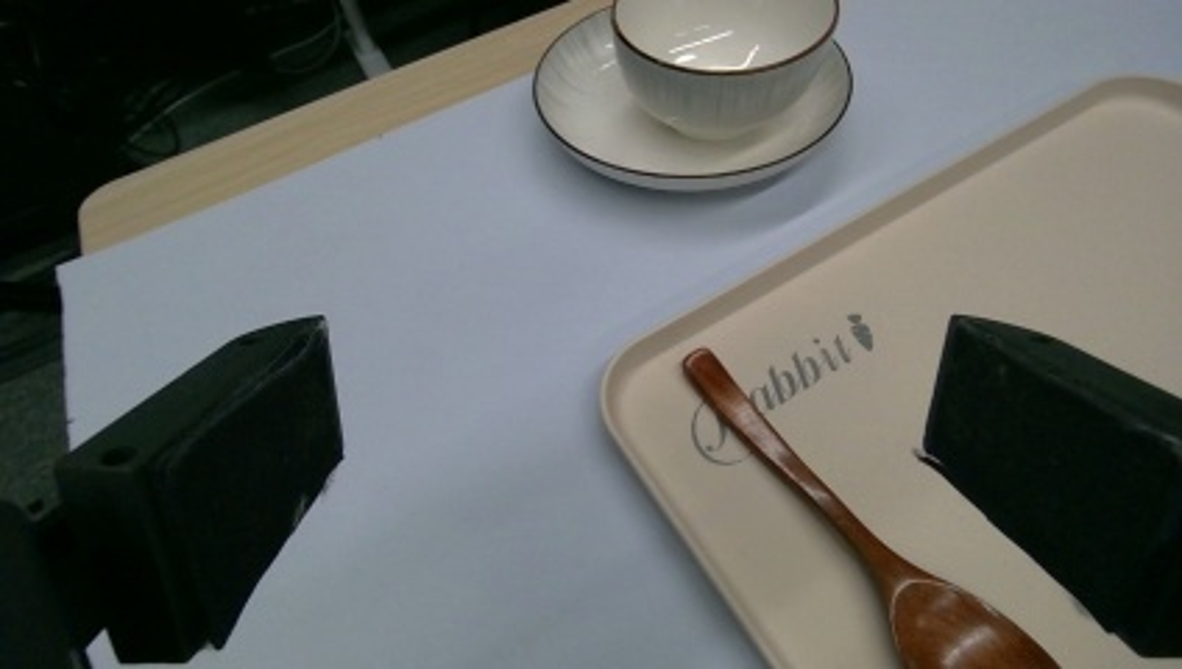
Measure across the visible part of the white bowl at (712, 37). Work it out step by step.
True span ~ 9.4 cm
Edges: (623, 69), (815, 69)
Span in pixels = 815 - 623 = 192 px
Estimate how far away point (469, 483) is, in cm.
25.4
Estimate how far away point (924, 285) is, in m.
0.289
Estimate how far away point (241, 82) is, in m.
1.646
